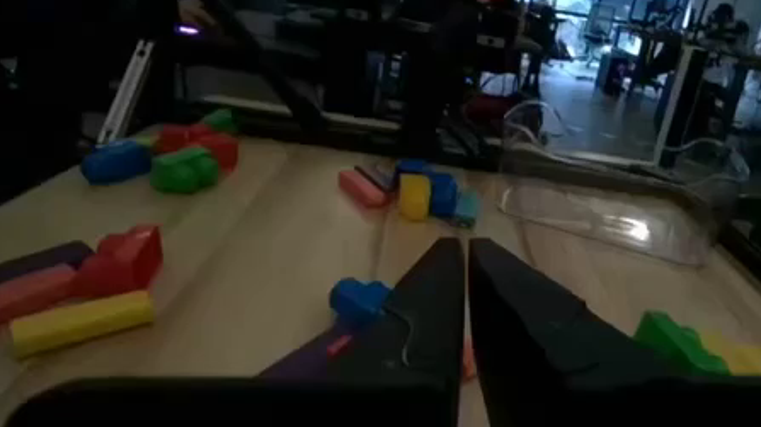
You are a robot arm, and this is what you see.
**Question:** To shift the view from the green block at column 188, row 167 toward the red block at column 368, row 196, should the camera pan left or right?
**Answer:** right

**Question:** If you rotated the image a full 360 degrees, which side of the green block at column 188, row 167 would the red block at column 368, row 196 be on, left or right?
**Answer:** right

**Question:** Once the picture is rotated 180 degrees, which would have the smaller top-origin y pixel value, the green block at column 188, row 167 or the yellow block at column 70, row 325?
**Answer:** the yellow block

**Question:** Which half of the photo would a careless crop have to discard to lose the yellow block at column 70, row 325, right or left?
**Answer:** left

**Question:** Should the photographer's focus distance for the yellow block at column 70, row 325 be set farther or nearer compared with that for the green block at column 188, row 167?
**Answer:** nearer

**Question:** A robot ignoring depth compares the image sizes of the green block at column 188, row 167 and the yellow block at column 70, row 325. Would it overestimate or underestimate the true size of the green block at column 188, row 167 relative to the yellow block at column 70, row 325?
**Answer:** underestimate

